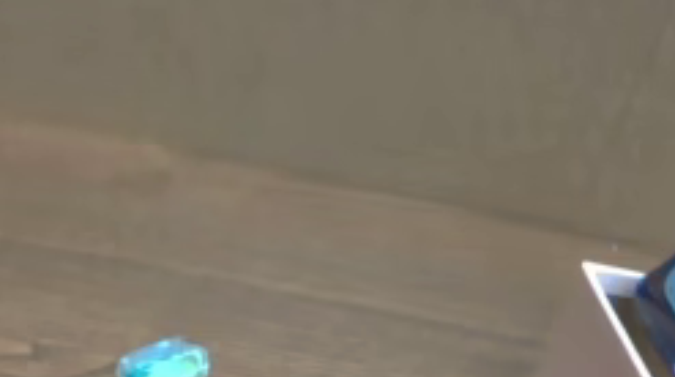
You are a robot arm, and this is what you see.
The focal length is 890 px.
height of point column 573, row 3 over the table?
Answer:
15.2 centimetres
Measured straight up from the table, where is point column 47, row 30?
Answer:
6.2 centimetres
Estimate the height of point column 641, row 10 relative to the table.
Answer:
15.8 centimetres
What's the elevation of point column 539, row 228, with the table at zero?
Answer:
0.0 centimetres
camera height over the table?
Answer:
24.2 centimetres
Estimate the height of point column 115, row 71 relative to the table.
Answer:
4.5 centimetres
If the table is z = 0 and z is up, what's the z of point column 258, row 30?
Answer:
9.2 centimetres
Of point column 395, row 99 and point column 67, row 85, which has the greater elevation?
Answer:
Point column 395, row 99
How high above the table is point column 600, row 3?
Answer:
15.6 centimetres
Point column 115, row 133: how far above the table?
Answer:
0.0 centimetres
